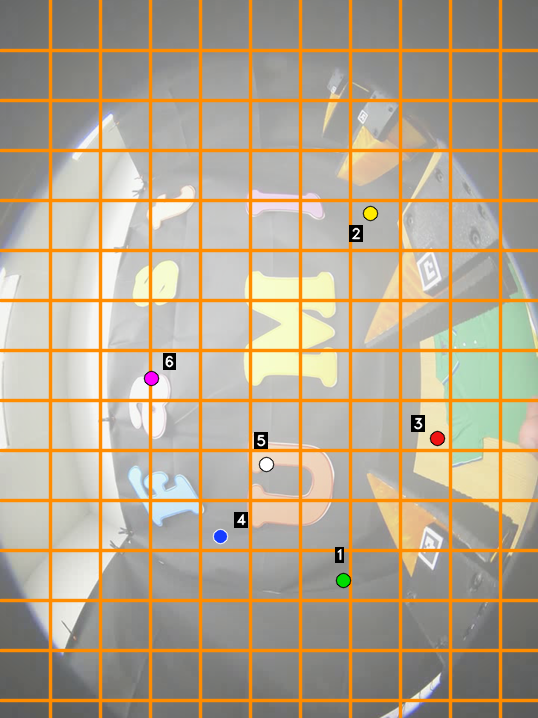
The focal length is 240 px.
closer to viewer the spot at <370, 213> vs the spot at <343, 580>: The spot at <343, 580>
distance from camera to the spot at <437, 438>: 0.473 m
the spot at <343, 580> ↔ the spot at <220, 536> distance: 0.495 m
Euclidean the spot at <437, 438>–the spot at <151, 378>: 1.061 m
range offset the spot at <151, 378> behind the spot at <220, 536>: 0.152 m
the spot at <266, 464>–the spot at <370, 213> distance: 0.905 m
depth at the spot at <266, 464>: 0.623 m
